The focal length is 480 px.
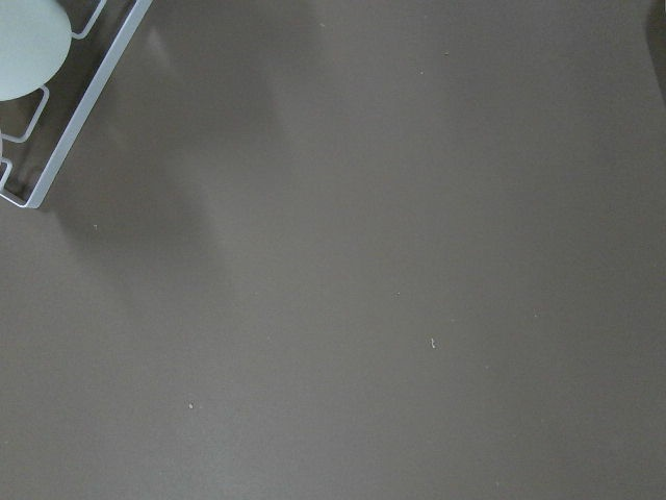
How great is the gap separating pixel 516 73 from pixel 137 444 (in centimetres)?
39.2

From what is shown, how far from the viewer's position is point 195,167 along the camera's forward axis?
35.7 cm

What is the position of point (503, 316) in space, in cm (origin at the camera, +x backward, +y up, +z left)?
(-35.1, -4.6, -12.3)

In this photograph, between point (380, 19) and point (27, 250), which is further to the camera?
point (27, 250)

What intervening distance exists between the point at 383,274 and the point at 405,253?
22 mm

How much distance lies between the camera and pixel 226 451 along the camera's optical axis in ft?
1.21

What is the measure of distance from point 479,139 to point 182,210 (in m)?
0.22

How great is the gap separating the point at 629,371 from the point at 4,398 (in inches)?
18.58

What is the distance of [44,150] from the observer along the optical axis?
1.187 feet

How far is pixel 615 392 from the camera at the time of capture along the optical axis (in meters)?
0.35

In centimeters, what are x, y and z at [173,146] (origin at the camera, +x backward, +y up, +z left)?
(-35.7, 7.9, 11.8)

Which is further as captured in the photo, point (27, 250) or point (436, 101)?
point (27, 250)

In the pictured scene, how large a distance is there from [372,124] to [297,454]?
0.25m

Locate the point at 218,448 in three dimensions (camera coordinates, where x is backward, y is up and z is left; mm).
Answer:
(-369, -149, 88)

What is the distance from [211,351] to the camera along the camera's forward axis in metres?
0.36

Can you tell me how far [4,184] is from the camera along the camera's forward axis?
0.36 meters

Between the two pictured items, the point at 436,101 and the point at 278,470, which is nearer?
the point at 436,101

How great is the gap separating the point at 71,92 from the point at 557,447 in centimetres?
44.3

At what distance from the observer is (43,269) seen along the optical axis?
0.37m

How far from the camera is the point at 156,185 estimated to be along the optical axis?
36.0cm

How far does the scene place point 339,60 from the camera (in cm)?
34.7
